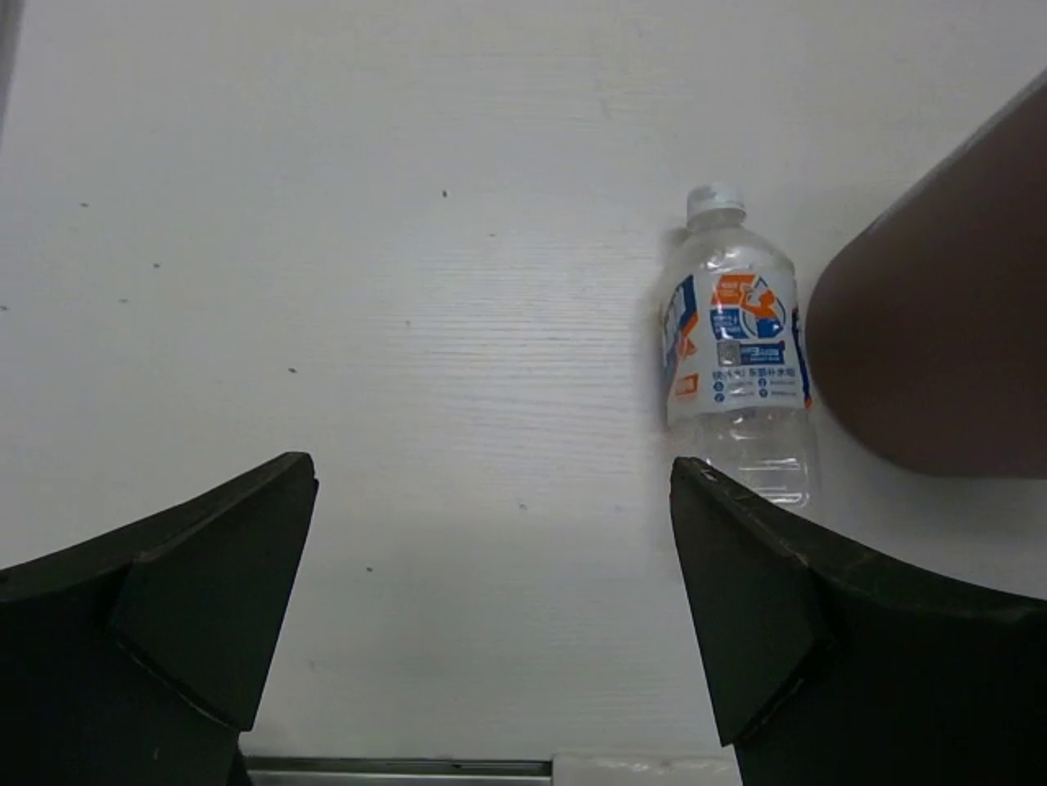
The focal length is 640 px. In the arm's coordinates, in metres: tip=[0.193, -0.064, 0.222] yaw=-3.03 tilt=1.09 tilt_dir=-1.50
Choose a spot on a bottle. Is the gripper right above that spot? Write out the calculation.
Bottle: at (736, 388)
Where the gripper would land: (476, 505)
Offset right in the image ≈ 0.124 m
Offset up in the image ≈ 0.053 m
Image right, in the arm's axes = (cos(yaw), sin(yaw)) = (cos(-3.03), sin(-3.03)) = (-0.994, -0.111)
Image up, in the arm's axes = (-sin(yaw), cos(yaw)) = (0.111, -0.994)
Move = offset right × image right + offset up × image up = 0.124 × (-0.994, -0.111) + 0.053 × (0.111, -0.994) = (-0.117, -0.066) m
Target = tip + move = (0.193, -0.064) + (-0.117, -0.066) = (0.076, -0.130) m
Length of the move = √((-0.117)² + (-0.066)²) = 0.134 m
Lined up (within 0.02 m)? 0.134 ≥ 0.02, so no
